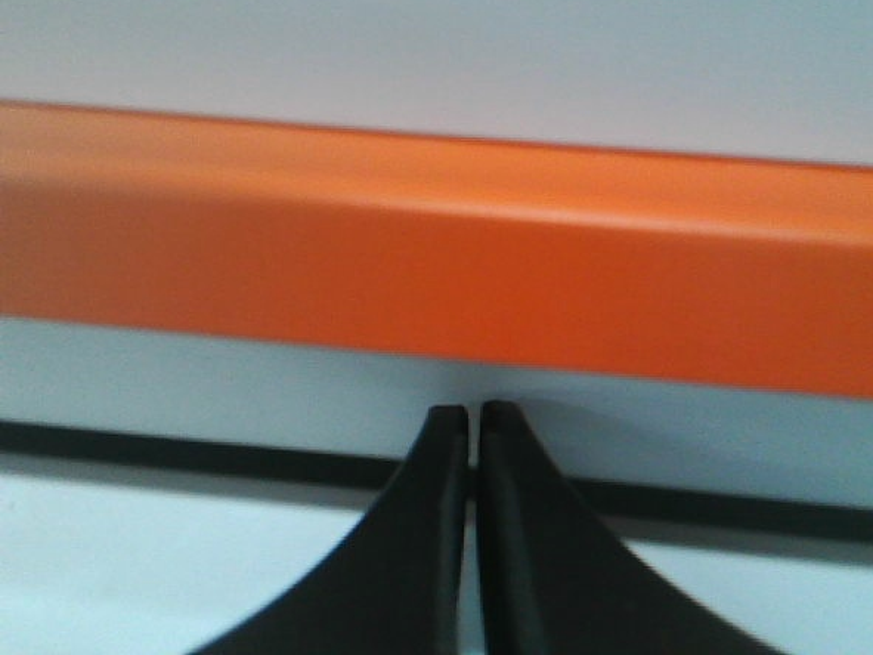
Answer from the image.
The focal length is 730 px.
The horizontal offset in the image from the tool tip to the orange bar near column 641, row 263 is 0.022 m to the right.
